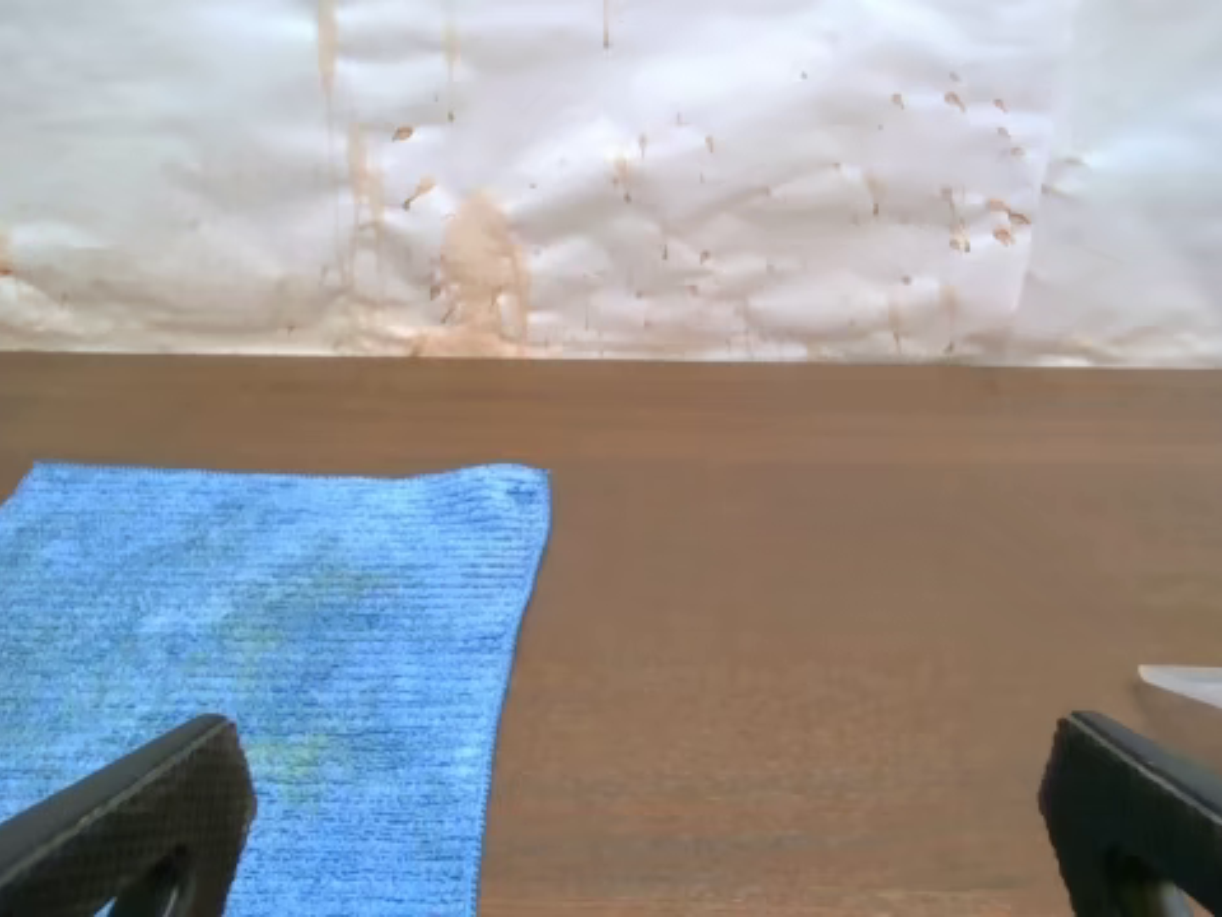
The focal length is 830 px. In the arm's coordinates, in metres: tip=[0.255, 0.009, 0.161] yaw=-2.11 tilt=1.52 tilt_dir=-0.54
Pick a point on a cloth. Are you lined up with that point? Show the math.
Cloth: pixel (187, 638)
Going straight down, the gripper lands: below the picture
Gap right in the picture: about -0.200 m
Gap up in the picture: about 0.194 m
Picture right, in the arm's axes = (cos(yaw), sin(yaw)) = (cos(-2.11), sin(-2.11)) = (-0.513, -0.858)
Picture up, in the arm's axes = (-sin(yaw), cos(yaw)) = (0.858, -0.513)
Move = gap right * picture right + gap up * picture up = -0.200 * (-0.513, -0.858) + 0.194 * (0.858, -0.513) = (0.269, 0.072) m
Target = tip + move = (0.255, 0.009) + (0.269, 0.072) = (0.524, 0.081) m
Distance to move = sqrt(0.269^2 + 0.072^2) = 0.278 m
Lined up (within 0.02 m)? 0.278 >= 0.02, so no
